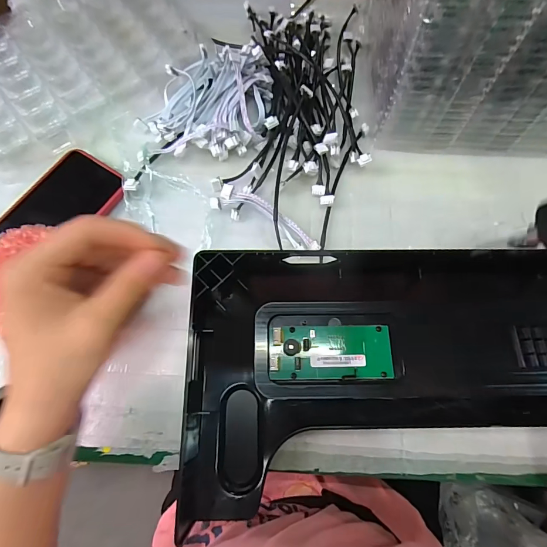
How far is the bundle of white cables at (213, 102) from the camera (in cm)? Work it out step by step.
Edges: (142, 120), (265, 120)
Physical size ≈ 13.4 cm
Size in the image = 265 - 142 = 123 px
Focal length ≈ 350 px
Depth = focal length × physical size / size in the image = 350 × 13.4 / 123 = 38.1 cm
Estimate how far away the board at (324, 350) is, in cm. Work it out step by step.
Edges: (268, 353), (391, 353)
Physical size ≈ 11.1 cm
Size in the image = 391 - 268 = 123 px
Depth = focal length × physical size / size in the image = 350 × 11.1 / 123 = 31.6 cm
